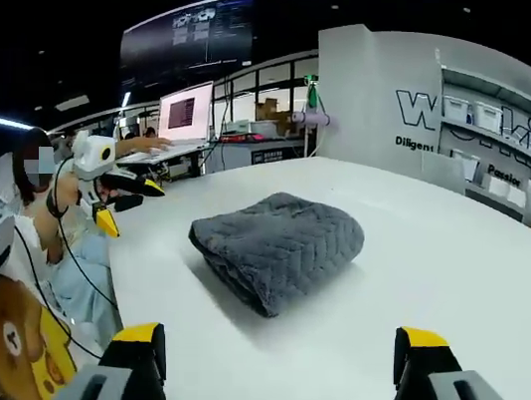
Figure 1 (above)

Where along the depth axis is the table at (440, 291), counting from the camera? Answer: 0.185 m
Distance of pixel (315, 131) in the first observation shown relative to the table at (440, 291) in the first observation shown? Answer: 2.702 m
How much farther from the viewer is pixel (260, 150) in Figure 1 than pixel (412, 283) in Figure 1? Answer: 2.100 m
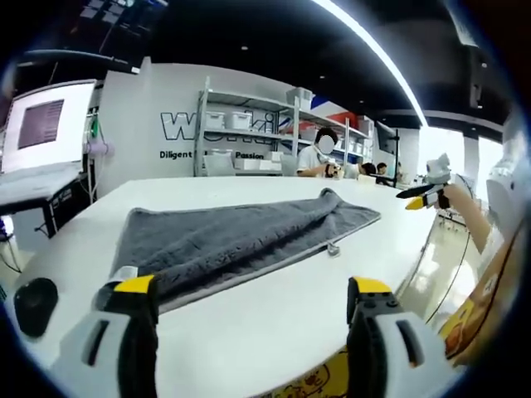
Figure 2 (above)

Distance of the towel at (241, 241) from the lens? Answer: 0.265 m
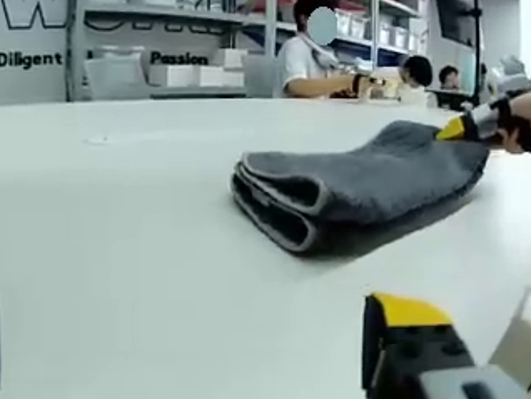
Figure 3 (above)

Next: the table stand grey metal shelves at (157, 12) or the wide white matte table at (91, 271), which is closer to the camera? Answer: the wide white matte table
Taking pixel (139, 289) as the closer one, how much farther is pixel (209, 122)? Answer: 0.608 m
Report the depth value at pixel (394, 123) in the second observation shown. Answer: 4.149 m
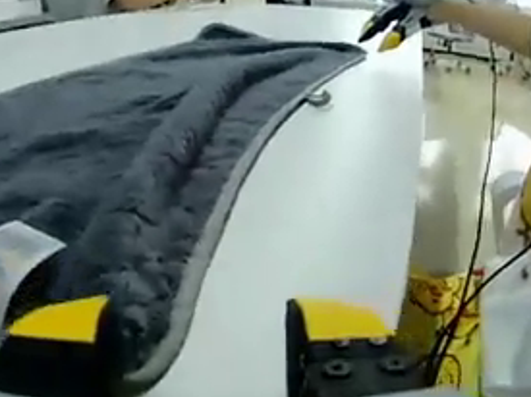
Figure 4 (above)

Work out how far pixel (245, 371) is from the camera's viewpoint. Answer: 0.139 m
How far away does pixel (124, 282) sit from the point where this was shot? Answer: 0.141 m
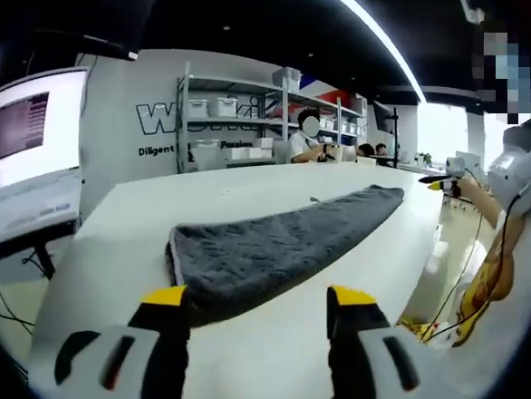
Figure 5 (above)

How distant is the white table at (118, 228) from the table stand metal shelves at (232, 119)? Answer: 2.094 m
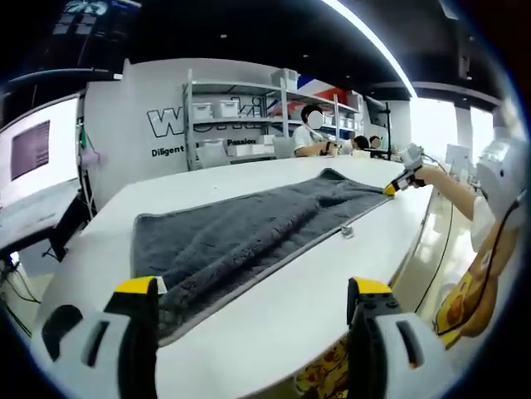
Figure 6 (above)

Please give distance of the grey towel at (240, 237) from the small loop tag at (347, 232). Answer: 0.201 m
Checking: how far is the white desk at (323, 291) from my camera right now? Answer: 0.183 m
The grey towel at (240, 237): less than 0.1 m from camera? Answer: nope
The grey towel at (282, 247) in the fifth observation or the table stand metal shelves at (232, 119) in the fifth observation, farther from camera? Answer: the table stand metal shelves
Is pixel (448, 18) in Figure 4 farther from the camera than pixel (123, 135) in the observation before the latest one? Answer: nope
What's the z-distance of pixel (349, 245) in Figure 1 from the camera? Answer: 0.237 m
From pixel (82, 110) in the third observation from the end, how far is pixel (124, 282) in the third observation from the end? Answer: 0.247 m
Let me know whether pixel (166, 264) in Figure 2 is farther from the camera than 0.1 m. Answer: yep
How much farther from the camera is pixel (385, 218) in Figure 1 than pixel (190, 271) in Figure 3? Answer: 0.140 m
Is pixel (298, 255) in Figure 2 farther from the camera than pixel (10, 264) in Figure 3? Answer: yep
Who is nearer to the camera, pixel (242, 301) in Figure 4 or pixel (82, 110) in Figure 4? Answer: pixel (242, 301) in Figure 4
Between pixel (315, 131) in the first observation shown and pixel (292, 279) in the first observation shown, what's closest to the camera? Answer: pixel (292, 279) in the first observation shown
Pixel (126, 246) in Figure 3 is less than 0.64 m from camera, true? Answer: yep
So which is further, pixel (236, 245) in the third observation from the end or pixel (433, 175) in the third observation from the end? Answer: pixel (433, 175) in the third observation from the end
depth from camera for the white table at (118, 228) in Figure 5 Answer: 0.356 m
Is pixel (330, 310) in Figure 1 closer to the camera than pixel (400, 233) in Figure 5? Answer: yep
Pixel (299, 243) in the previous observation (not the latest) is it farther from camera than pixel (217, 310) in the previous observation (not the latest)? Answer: yep
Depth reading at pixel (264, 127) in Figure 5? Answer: 3.137 m
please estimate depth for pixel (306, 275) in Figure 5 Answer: 0.228 m
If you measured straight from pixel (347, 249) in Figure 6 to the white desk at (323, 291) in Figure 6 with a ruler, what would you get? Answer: 0.106 m
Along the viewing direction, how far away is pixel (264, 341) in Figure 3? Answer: 0.189 m
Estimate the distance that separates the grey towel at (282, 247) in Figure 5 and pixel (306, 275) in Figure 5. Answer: 0.066 m
